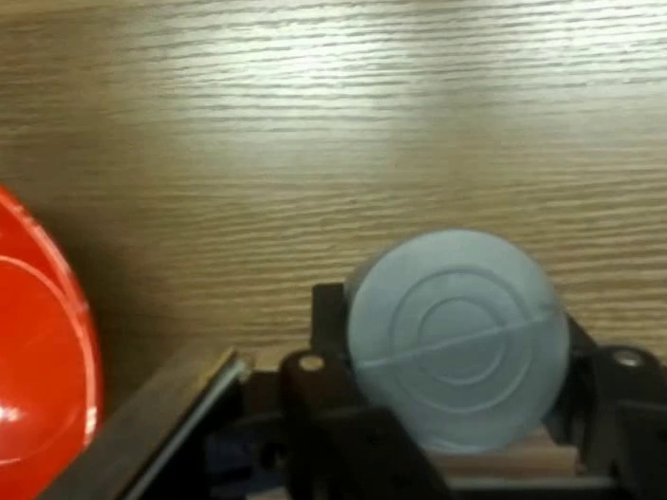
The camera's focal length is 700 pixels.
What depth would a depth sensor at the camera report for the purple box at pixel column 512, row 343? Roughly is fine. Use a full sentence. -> There isn't a purple box in this view.
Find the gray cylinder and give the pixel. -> column 459, row 339
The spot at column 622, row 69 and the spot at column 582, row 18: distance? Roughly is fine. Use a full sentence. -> The actual distance between the spot at column 622, row 69 and the spot at column 582, row 18 is close to 2 cm.
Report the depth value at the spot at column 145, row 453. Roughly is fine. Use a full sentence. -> The range from the camera to the spot at column 145, row 453 is 10 cm.
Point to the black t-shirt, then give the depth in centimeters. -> This photo doesn't show any black t-shirt.
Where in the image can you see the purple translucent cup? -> This image doesn't seem to have a purple translucent cup in it.
